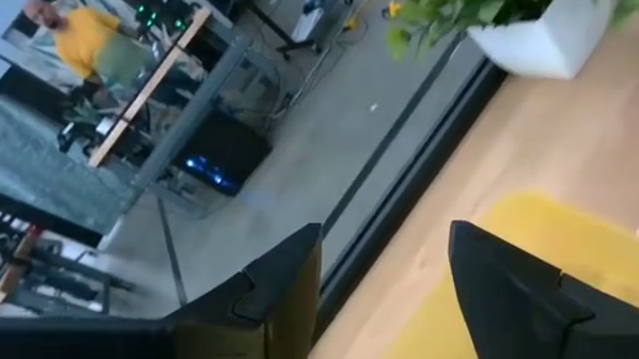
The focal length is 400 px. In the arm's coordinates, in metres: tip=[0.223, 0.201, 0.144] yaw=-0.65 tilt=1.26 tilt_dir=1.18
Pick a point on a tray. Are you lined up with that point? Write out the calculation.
Tray: at (558, 249)
Spot straight below the gripper: below the picture
Offset right in the picture ≈ 0.028 m
Offset up in the picture ≈ 0.061 m
Picture right, in the arm's axes = (cos(yaw), sin(yaw)) = (cos(-0.65), sin(-0.65)) = (0.796, -0.605)
Picture up, in the arm's axes = (-sin(yaw), cos(yaw)) = (0.605, 0.796)
Move = offset right × picture right + offset up × picture up = 0.028 × (0.796, -0.605) + 0.061 × (0.605, 0.796) = (0.059, 0.032) m
New position = tip + move = (0.223, 0.201) + (0.059, 0.032) = (0.282, 0.233) m
Length of the move = √(0.059² + 0.032²) = 0.067 m
Lined up (within 0.02 m)? 0.067 ≥ 0.02, so no
